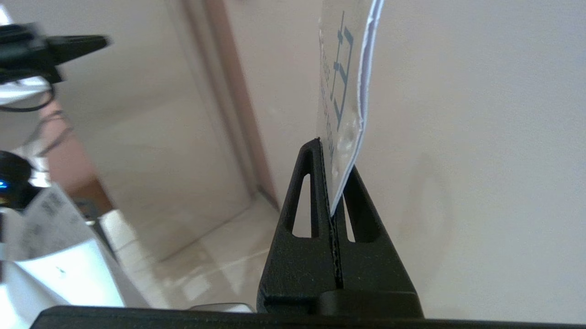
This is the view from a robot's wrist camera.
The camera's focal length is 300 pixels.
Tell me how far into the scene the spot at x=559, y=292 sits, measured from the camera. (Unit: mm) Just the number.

317

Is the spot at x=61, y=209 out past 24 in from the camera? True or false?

false

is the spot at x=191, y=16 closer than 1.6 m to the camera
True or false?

true

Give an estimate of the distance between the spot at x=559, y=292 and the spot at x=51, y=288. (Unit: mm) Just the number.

486

